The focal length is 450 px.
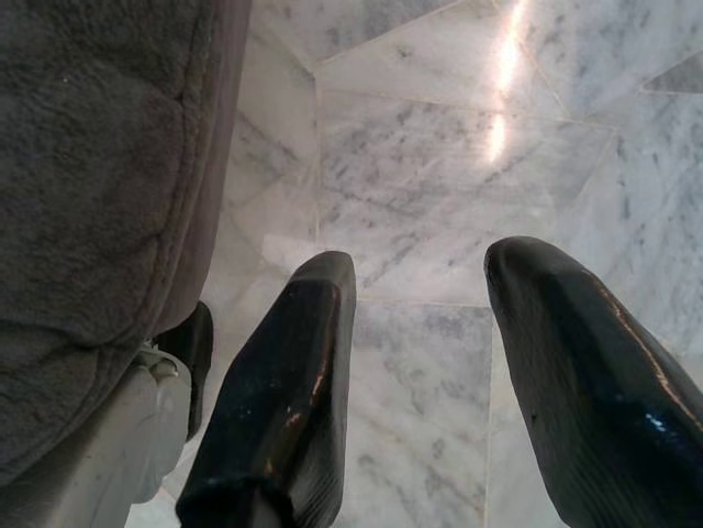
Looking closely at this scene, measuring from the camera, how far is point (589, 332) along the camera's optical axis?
0.200ft

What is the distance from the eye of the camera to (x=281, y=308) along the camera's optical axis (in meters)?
0.070

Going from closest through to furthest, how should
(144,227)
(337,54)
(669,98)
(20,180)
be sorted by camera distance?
(20,180) → (144,227) → (337,54) → (669,98)

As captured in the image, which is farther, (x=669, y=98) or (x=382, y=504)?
(x=669, y=98)

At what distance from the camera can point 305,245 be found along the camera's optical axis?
2.100 feet

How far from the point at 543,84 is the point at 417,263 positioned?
1.149 ft

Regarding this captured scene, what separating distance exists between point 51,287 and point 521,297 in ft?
0.364

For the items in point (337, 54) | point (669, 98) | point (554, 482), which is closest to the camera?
point (554, 482)

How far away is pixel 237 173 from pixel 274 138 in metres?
0.071

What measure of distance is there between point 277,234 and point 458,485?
0.473 meters

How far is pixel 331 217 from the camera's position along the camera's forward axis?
0.644 m

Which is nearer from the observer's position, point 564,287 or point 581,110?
point 564,287

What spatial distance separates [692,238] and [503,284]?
86.7 cm

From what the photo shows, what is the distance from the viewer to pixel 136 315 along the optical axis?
130 mm

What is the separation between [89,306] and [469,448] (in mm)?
683

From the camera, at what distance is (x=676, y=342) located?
2.440 ft

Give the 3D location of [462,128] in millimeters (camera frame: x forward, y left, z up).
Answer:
(675, -174, 196)

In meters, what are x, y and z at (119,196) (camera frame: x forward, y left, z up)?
(0.115, 0.060, 0.016)

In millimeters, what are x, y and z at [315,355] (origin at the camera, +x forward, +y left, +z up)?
(61, 5, -14)

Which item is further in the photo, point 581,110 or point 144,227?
point 581,110

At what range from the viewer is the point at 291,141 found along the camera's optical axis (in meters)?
0.629

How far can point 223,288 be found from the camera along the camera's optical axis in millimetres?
624

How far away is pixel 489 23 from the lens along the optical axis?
67.9cm
